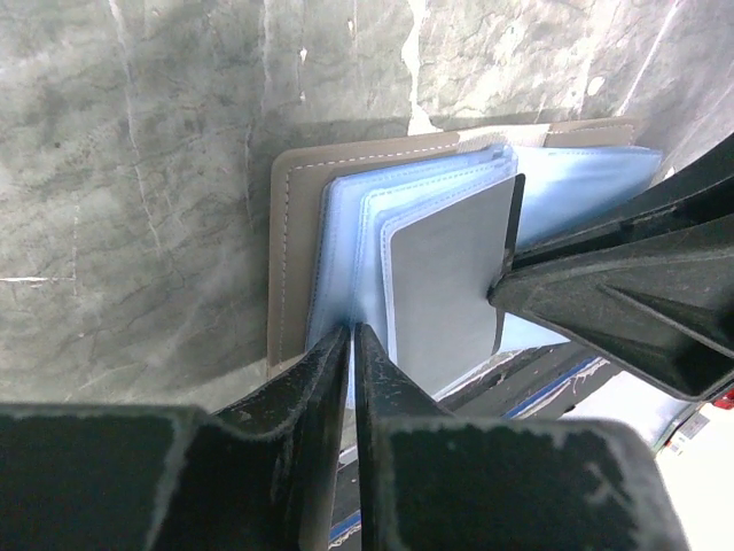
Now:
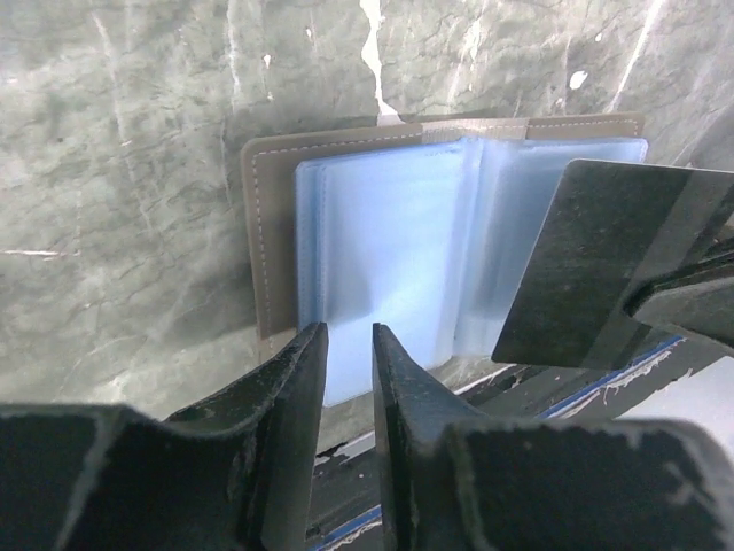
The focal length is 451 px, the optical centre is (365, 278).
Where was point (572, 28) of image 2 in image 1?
[599, 32]
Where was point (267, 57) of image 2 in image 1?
[304, 52]
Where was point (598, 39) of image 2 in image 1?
[618, 45]
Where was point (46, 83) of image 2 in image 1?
[42, 75]
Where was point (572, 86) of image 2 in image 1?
[590, 92]
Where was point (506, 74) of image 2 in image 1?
[534, 78]
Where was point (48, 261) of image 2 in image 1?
[36, 288]
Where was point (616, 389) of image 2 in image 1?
[583, 378]
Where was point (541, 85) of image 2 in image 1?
[563, 90]
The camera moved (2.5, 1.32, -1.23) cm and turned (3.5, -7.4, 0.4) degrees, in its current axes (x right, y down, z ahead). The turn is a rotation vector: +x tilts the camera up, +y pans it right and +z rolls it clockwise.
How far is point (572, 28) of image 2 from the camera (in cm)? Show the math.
In image 1: (599, 32)
Lens distortion: small
Corrected for the turn = (599, 32) rotated by (-3.5, 7.4, -0.4) degrees = (668, 47)
Shift in x = 668 - 572 = 96 px
Pixels from centre = 668 - 365 = 303 px
Depth = (focal length * move right - pixels from centre * move ahead) / shift = (451 * 2.5 - 303 * (-1.23)) / 96 = (1127.5 - (-372.69)) / 96 = 1500.19 / 96 = 15.6 cm
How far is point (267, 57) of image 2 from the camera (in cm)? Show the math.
In image 1: (304, 52)
Lens distortion: small
Corrected for the turn = (304, 52) rotated by (-3.5, 7.4, -0.4) degrees = (362, 88)
Shift in x = 362 - 267 = 95 px
Pixels from centre = 362 - 365 = -3 px
Depth = (focal length * move right - pixels from centre * move ahead) / shift = (451 * 2.5 - (-3) * (-1.23)) / 95 = (1127.5 - 3.69) / 95 = 1123.81 / 95 = 11.8 cm
